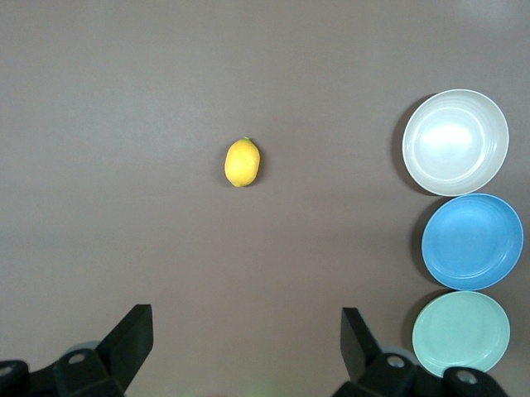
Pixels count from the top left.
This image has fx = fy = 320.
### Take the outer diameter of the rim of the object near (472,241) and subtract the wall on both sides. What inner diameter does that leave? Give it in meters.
About 0.18m

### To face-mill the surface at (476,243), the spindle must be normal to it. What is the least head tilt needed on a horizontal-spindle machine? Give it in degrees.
About 90 degrees

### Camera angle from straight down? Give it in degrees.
About 8 degrees

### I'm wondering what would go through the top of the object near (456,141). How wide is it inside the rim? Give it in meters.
About 0.18m

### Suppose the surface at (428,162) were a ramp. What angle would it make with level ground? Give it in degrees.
About 1 degree

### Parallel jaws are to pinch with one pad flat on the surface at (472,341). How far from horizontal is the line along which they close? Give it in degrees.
About 90 degrees

